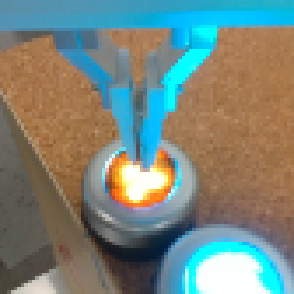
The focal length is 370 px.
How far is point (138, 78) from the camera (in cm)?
32.3
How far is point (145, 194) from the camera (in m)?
0.20
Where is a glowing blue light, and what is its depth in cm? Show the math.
Position in the image: (225, 267)
Opposite edges: (187, 267), (274, 267)
Span in the image = 274 - 187 = 87 px
Real span: about 4.0 cm
Distance from the camera = focal length * real span / span in the image = 370 * 4.0 / 87 = 17.0 cm
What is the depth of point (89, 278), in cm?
30.5
